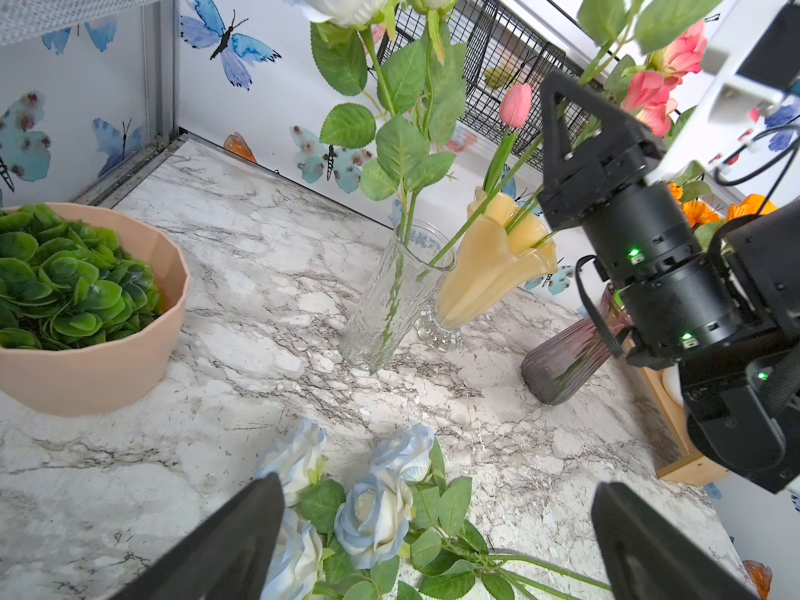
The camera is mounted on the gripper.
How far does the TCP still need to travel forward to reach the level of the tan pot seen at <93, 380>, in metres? Approx. 0.135 m.
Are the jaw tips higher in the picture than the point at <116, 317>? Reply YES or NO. NO.
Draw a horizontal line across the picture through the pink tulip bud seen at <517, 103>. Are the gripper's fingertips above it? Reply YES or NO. NO.
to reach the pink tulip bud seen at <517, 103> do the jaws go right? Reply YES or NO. YES
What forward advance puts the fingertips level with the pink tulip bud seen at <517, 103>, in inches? About 15.1 in, forward only.
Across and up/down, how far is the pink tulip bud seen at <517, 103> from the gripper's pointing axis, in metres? In the end effector's frame, pointing the fingers straight at the pink tulip bud seen at <517, 103> calls for a shift of 0.094 m right and 0.108 m up.
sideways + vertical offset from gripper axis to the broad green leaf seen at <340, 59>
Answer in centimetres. The sideways and vertical offset from the gripper's axis to the broad green leaf seen at <340, 59> is 6.9 cm left and 12.7 cm up.
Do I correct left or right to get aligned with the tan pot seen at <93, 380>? The answer is left.
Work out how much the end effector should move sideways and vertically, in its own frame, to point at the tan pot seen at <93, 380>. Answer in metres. The in-plane displacement from the gripper axis to the tan pot seen at <93, 380> amounts to 0.252 m left and 0.069 m down.
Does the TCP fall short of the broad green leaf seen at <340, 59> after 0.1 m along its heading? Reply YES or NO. YES
